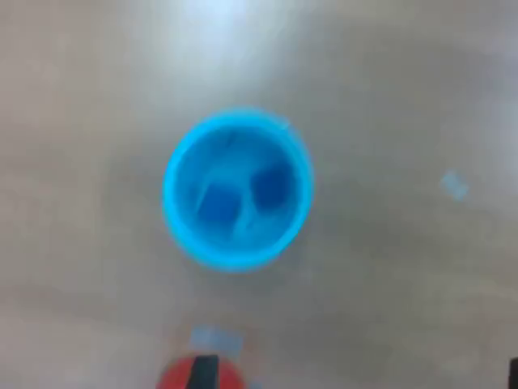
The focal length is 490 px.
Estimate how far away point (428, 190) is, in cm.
40.3
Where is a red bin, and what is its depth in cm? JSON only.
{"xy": [174, 377], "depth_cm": 39.1}
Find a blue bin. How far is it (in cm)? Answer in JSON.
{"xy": [176, 220], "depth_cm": 34.7}
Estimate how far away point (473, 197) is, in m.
0.404
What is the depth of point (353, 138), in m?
0.397
